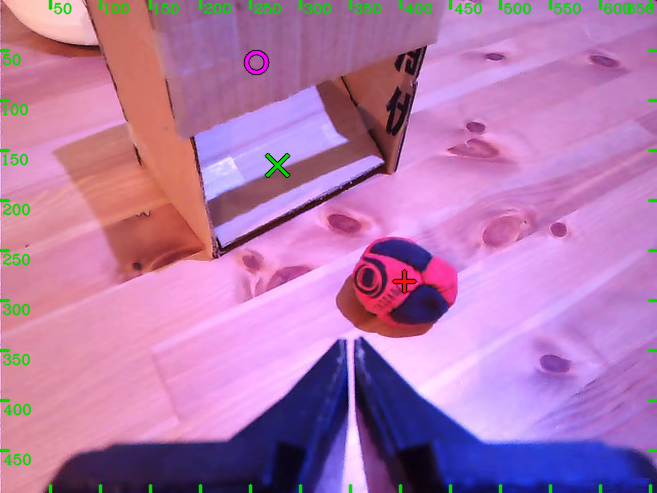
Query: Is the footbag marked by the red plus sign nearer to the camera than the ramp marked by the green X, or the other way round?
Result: the footbag
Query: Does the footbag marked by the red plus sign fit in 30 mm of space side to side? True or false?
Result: False
